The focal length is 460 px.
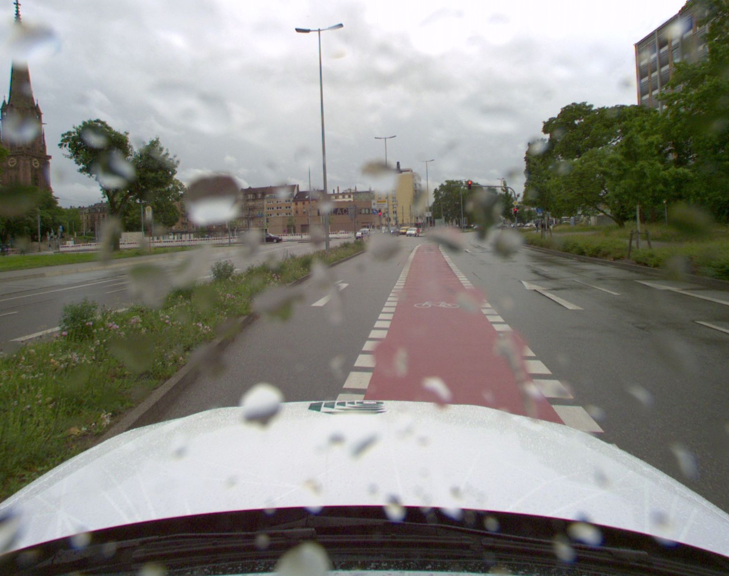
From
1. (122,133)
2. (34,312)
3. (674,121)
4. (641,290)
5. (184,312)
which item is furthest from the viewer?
(122,133)

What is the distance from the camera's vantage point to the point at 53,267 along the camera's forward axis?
79.6 ft

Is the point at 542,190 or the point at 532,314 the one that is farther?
the point at 542,190

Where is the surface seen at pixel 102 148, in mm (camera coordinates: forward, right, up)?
(35372, -21645, 11229)

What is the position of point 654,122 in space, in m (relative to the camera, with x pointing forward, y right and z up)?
(29.00, 18.25, 10.36)

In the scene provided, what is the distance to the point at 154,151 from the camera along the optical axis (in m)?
36.7

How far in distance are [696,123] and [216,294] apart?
98.7ft

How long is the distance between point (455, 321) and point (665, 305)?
4458 millimetres

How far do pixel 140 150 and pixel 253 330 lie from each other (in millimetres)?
35914

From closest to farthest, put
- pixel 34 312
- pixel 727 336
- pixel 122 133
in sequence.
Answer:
pixel 727 336, pixel 34 312, pixel 122 133

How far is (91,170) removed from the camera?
3497 centimetres

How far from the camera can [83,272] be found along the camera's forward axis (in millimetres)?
22670

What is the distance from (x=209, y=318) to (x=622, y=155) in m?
17.6

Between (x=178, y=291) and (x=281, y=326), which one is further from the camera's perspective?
(x=178, y=291)

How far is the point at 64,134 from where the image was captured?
3371 cm

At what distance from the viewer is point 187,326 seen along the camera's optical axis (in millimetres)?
6124

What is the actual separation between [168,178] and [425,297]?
34711mm

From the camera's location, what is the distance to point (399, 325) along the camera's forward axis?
7.40m

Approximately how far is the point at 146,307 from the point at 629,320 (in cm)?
841

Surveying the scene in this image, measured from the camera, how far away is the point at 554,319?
787 centimetres

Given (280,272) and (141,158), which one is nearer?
(280,272)

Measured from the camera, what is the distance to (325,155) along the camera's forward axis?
23774 mm

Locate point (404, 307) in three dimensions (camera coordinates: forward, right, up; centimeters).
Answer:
(907, 74, -35)
